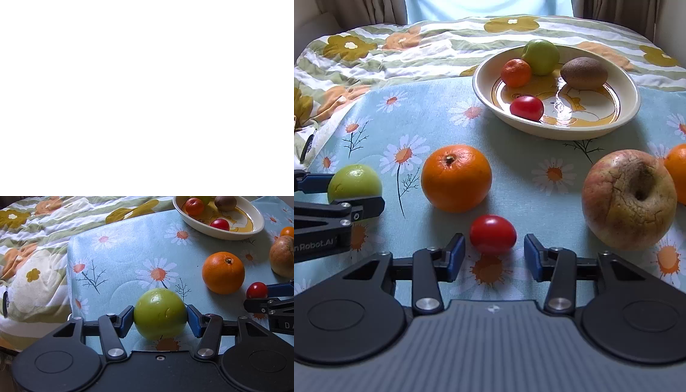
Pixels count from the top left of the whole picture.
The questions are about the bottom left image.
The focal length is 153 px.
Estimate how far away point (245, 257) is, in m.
0.232
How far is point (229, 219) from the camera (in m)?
0.289
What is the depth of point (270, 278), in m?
0.205
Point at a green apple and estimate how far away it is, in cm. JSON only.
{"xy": [160, 313], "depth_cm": 12.3}
